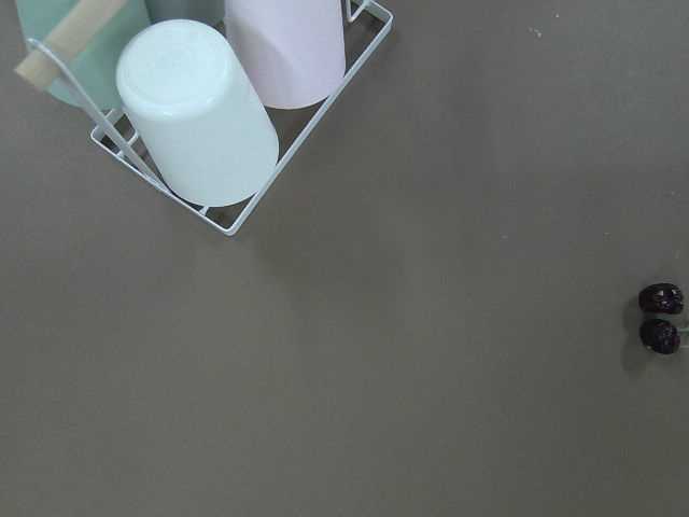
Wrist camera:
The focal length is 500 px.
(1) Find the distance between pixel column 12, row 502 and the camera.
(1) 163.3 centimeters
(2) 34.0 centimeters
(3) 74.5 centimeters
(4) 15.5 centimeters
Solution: 2
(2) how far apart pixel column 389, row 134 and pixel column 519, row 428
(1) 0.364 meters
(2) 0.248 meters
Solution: 2
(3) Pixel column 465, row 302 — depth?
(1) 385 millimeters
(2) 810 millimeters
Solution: 1
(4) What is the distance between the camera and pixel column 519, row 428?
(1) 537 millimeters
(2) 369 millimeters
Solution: 2
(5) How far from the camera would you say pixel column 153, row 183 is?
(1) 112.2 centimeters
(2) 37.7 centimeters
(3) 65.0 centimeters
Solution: 2
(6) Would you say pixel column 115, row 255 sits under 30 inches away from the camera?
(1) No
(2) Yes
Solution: 2
